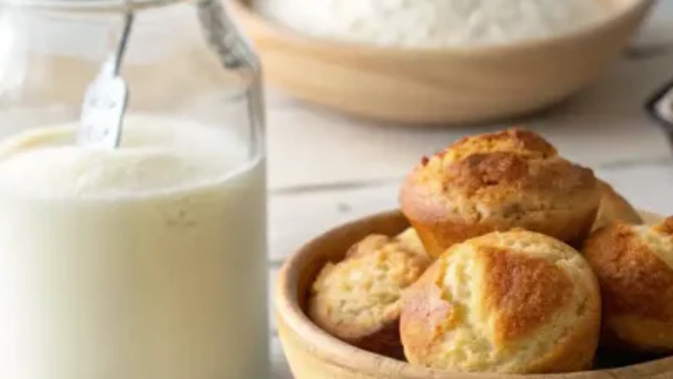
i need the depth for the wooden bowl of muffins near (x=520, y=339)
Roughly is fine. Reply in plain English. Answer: It's roughly 799 millimetres from the lens.
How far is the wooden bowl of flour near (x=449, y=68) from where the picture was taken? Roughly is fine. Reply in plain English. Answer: About 1176 millimetres from the camera.
